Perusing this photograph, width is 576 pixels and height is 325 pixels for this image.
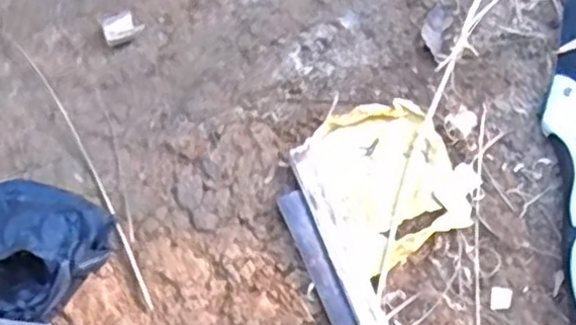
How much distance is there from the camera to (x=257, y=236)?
79.7cm

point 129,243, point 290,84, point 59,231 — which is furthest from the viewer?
point 290,84

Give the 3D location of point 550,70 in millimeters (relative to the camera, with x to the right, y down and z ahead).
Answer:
(325, -115, 848)

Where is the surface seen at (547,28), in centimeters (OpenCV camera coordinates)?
(33.4, -17.3, 88.2)

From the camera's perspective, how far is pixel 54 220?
0.727 metres

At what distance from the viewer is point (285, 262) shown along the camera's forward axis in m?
0.780

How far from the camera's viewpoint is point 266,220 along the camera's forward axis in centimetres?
80.5

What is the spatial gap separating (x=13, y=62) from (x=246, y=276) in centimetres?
42.3

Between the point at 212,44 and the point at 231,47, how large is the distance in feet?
0.082

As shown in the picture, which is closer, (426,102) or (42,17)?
(426,102)

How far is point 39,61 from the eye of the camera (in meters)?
0.944

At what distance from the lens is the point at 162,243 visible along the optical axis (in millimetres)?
802

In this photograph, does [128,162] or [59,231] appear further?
[128,162]

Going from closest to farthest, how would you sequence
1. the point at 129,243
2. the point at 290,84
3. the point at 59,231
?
the point at 59,231 → the point at 129,243 → the point at 290,84

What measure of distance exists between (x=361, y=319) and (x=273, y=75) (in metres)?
0.332

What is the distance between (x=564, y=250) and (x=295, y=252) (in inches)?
11.69

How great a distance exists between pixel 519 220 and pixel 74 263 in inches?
18.46

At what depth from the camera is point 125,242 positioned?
0.804m

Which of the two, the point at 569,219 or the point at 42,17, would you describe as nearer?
the point at 569,219

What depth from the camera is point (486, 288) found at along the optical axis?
2.444ft

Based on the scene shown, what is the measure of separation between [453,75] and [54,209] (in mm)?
472

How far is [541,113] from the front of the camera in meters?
0.820

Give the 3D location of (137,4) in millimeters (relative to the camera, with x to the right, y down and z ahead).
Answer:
(-189, -202, 955)
